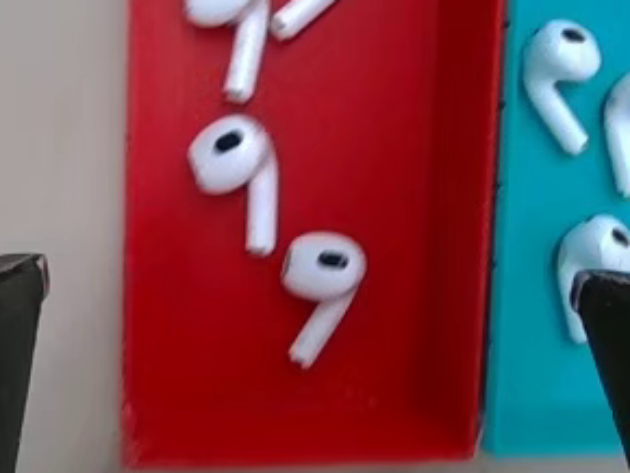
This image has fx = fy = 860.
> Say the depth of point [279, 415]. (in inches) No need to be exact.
8in
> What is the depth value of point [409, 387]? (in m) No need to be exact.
0.20m
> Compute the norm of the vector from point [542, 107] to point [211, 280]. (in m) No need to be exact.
0.09m
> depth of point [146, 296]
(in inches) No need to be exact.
8in
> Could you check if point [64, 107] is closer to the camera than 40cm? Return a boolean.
true
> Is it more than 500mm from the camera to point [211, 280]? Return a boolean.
false
